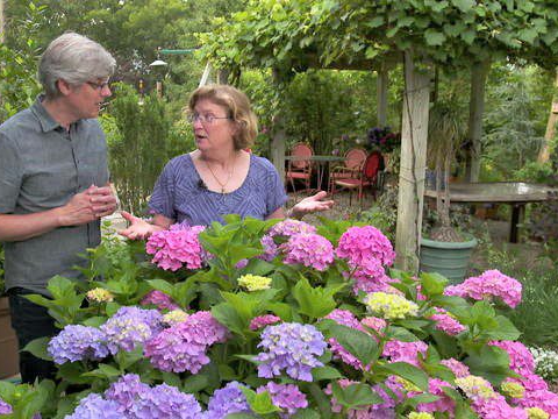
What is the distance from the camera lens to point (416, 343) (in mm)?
1108

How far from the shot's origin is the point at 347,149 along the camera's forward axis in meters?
9.86

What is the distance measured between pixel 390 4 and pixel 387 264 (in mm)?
3201

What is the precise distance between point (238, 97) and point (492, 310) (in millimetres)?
1400

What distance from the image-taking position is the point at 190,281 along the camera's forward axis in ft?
3.94

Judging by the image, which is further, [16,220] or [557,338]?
[557,338]

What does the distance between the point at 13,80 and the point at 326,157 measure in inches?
250

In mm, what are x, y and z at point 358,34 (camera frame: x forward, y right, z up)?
(4469, 619, 1367)

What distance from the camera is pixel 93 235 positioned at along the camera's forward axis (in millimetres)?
1879

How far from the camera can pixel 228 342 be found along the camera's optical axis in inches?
43.8

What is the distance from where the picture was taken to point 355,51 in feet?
14.6

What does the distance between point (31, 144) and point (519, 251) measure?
18.6 ft

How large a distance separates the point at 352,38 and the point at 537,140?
7.09 meters

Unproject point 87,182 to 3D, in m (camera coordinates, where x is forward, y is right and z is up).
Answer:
(1.83, -0.63, 0.09)

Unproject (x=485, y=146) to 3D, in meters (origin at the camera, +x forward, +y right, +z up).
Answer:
(10.11, 3.59, 1.11)

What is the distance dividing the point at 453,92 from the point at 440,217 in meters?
2.51

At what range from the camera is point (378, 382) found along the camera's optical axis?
3.31 ft

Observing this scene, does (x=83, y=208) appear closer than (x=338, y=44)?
Yes

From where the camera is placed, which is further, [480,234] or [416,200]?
[480,234]

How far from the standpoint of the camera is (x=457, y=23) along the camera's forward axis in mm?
3964

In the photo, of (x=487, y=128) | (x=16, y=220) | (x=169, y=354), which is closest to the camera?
(x=169, y=354)

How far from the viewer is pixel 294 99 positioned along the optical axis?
9.52 m

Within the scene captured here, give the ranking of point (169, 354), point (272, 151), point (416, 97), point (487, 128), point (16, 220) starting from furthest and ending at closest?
point (487, 128) > point (272, 151) > point (416, 97) > point (16, 220) > point (169, 354)
